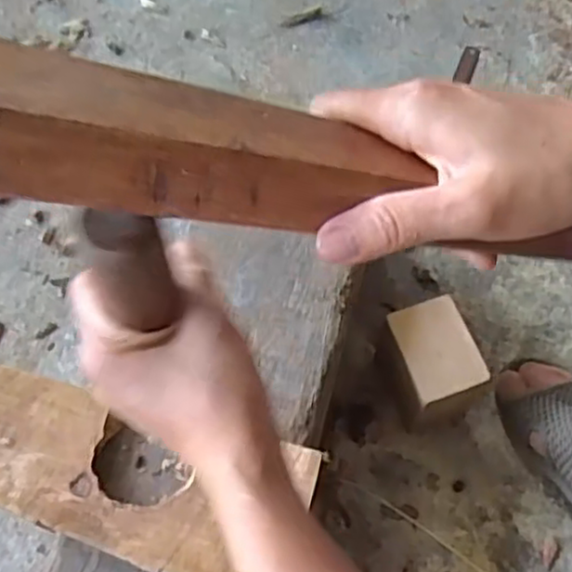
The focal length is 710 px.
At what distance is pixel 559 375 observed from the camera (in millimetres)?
638

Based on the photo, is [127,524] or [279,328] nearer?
[127,524]

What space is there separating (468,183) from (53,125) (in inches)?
5.78

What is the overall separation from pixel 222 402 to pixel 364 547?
35.2cm

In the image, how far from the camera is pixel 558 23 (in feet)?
2.847

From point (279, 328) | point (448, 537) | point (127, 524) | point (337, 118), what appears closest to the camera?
point (337, 118)

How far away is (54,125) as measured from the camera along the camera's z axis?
0.239 meters

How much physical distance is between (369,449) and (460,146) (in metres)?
0.419

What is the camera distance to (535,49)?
852mm

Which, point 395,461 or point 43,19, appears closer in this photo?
point 395,461

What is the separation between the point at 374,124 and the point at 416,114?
0.73 inches

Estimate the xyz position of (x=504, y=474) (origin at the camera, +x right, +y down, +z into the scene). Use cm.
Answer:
(19.6, 16.8, 62.2)

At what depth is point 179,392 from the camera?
0.310m

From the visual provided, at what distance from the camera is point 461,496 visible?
0.615 meters

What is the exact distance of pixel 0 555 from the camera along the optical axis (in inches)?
23.93

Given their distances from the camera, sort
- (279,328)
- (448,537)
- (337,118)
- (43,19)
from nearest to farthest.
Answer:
(337,118)
(279,328)
(448,537)
(43,19)

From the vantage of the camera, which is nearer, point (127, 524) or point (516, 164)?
point (516, 164)

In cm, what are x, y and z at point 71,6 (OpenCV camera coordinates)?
(-27.0, -35.5, 91.3)

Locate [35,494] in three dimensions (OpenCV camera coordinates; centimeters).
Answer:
(-16.5, 13.8, 47.4)

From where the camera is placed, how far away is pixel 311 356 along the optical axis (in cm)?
53.1

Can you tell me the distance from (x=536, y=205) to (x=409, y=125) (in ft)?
0.191

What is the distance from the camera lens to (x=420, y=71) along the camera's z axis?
857 millimetres

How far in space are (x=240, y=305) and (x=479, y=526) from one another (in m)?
0.285
